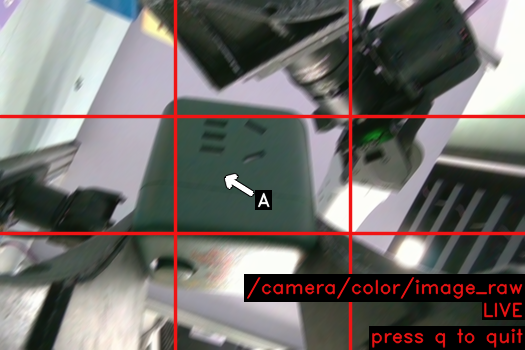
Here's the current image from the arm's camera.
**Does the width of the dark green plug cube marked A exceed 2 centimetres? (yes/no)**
Yes

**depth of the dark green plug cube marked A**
Around 10.2 centimetres

